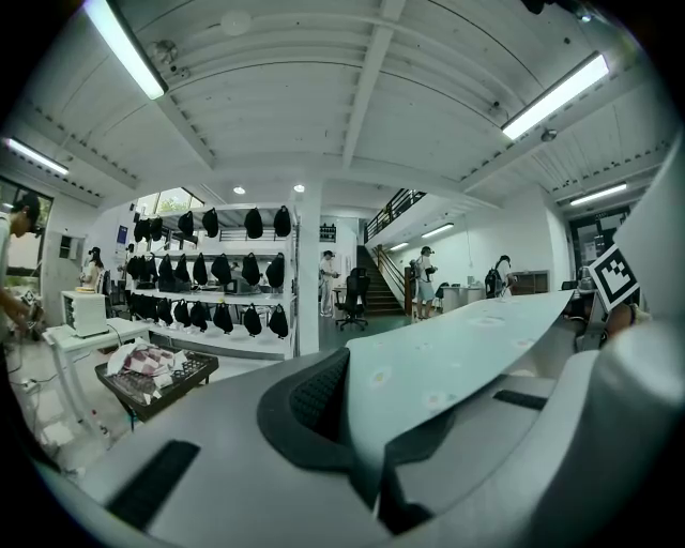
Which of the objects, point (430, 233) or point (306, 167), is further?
point (430, 233)

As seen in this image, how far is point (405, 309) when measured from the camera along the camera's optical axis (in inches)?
158.91

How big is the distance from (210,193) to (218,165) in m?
4.13

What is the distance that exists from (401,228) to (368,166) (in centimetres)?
261.7

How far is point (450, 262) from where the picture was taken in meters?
3.96

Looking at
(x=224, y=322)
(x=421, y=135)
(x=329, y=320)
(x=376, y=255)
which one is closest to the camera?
(x=224, y=322)

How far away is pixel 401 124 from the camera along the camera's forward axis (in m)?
1.35

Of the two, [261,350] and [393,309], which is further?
[393,309]

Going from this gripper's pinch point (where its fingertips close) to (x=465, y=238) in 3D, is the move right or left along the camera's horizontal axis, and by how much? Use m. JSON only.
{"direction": "right", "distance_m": 2.980}

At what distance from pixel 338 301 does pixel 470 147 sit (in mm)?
3137

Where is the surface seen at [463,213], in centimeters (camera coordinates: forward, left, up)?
(341.5, -298.7, 146.6)

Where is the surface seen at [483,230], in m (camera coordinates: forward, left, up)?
(2.933, -3.097, 0.922)

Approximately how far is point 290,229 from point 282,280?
42.8 centimetres

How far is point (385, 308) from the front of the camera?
4.20 meters

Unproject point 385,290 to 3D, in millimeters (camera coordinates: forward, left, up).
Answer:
(4604, -1180, -553)

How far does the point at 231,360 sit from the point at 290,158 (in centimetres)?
264.3

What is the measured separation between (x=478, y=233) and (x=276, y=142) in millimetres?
4238

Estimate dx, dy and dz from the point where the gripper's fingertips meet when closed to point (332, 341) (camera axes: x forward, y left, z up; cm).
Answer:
(213.9, 19.7, -97.8)

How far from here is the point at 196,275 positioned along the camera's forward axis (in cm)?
109.2

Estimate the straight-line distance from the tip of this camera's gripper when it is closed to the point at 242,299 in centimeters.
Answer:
140.2

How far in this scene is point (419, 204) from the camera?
341.8cm

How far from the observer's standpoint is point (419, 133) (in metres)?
1.43

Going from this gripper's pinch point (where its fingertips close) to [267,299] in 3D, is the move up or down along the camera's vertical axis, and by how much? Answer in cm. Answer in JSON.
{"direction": "down", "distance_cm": 17.3}

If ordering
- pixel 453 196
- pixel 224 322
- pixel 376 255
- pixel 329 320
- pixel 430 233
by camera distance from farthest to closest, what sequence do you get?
pixel 376 255 > pixel 430 233 > pixel 329 320 > pixel 453 196 > pixel 224 322

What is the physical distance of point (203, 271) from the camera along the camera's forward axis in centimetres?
112.8

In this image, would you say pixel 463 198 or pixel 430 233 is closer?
pixel 463 198

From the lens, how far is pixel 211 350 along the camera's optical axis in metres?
1.70
